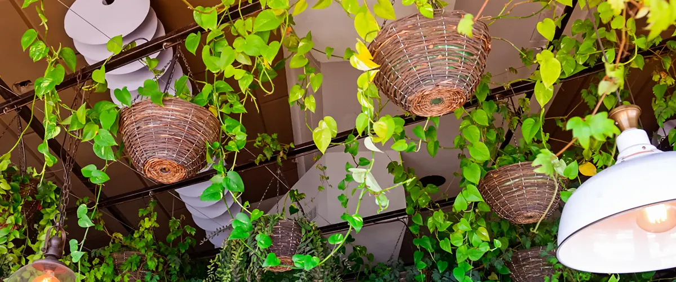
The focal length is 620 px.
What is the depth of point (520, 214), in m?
2.212
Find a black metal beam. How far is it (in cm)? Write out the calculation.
Pixel: (347, 225)
Edges: (190, 255), (454, 201)
Apparent size = √((454 − 190)² + (255 − 201)²) = 269 px
Physical size ≈ 154.3 cm
Distance from the camera = focal length × physical size / apparent size = 620 × 154.3 / 269 = 355.6 cm
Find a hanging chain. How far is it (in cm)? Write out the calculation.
Pixel: (70, 157)
Edges: (60, 225), (80, 76)
Apparent size = √((80 − 60)² + (225 − 76)²) = 150 px
Physical size ≈ 48.9 cm
Distance from the camera = focal length × physical size / apparent size = 620 × 48.9 / 150 = 202.1 cm
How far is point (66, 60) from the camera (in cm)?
185.3
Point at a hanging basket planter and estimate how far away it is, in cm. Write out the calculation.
Pixel: (430, 61)
Edges: (376, 74), (490, 49)
Apparent size = √((490 − 376)² + (74 − 49)²) = 117 px
Physical size ≈ 30.1 cm
Distance from the camera = focal length × physical size / apparent size = 620 × 30.1 / 117 = 159.5 cm
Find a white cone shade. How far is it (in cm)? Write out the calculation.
Pixel: (126, 40)
Edges: (82, 54), (159, 21)
Apparent size = √((159 − 82)² + (54 − 21)²) = 84 px
Physical size ≈ 33.2 cm
Distance from the camera = focal length × physical size / apparent size = 620 × 33.2 / 84 = 245.0 cm
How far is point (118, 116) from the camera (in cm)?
186.7
